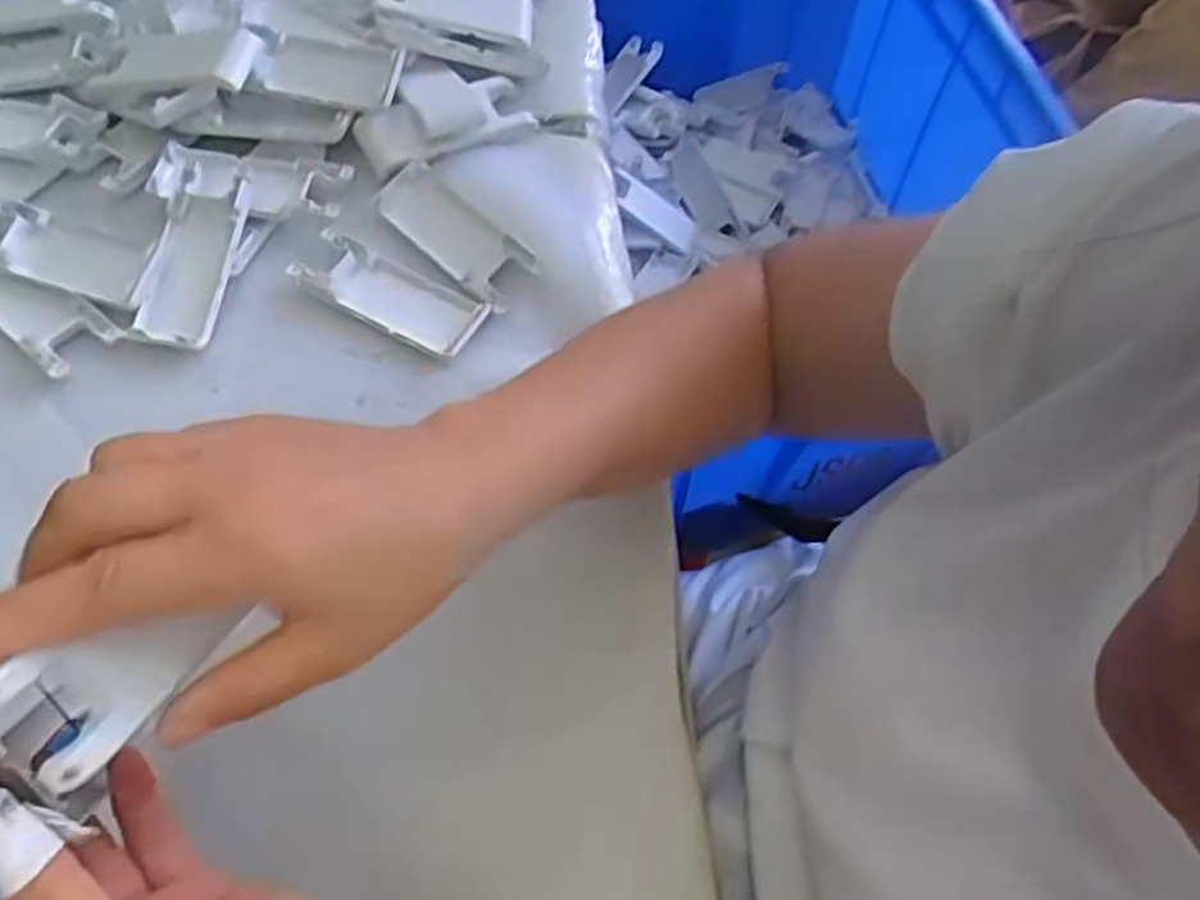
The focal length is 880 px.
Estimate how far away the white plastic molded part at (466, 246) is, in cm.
48.9
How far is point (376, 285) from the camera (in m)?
0.47
